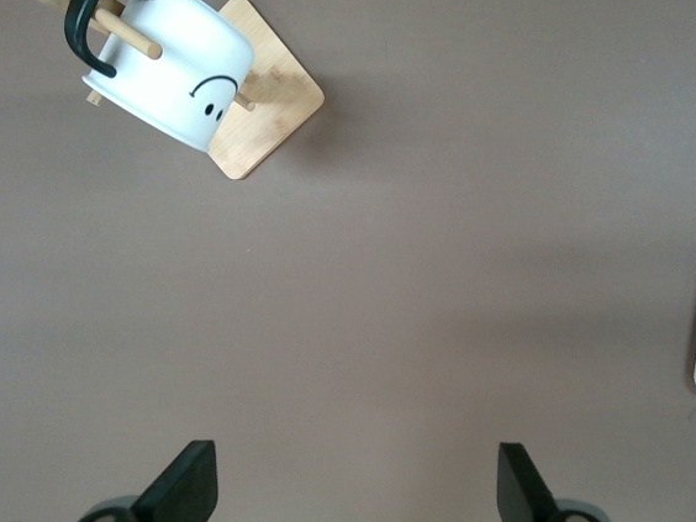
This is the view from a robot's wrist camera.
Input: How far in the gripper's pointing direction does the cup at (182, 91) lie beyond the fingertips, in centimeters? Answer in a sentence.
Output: Only counting the approach direction, the cup at (182, 91) is forward of the fingertip plane by 18 cm.
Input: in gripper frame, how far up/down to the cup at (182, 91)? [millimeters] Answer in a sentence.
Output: The up/down move of the end effector in its own frame that lines it up with the cup at (182, 91) is 182 mm up.
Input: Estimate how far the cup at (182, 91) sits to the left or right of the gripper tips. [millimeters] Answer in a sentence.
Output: With respect to the gripper tips, the lateral displacement of the cup at (182, 91) is 131 mm left.
